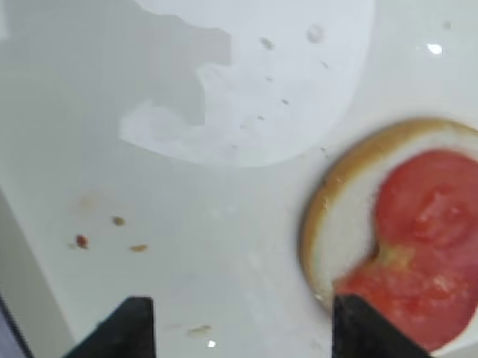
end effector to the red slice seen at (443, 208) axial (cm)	8.6
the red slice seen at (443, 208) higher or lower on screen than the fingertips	higher
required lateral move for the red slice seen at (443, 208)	right
